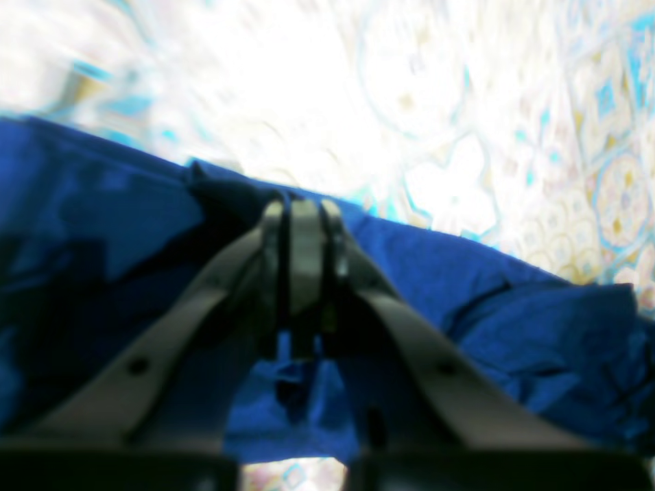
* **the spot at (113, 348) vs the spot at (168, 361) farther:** spot at (113, 348)
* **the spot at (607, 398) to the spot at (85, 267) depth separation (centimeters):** 18
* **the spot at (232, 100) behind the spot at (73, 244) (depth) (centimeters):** 3
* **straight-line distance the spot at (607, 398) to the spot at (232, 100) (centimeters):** 39
